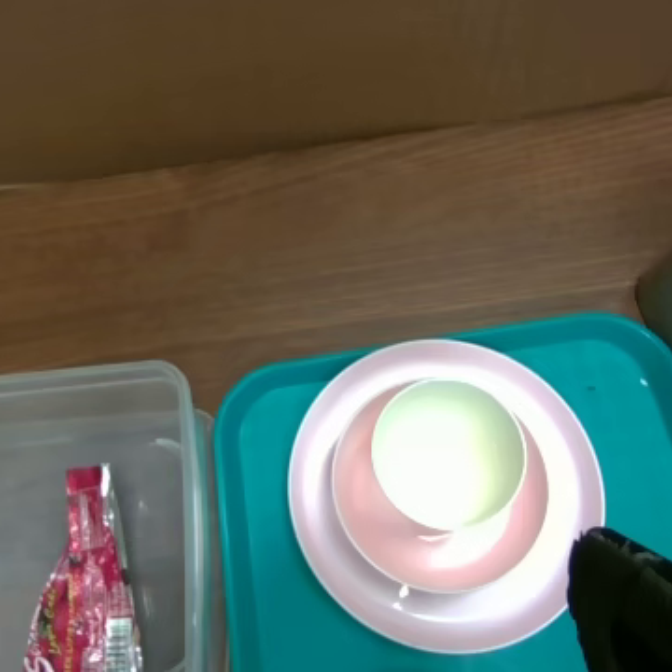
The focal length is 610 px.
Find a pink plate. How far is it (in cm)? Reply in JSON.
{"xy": [475, 622], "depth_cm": 34.1}
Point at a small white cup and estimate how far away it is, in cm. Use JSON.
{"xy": [450, 441], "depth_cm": 30.3}
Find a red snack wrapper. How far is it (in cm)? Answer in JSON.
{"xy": [84, 637], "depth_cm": 35.7}
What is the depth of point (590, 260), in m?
0.437
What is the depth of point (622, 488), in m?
0.371
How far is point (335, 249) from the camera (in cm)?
46.7
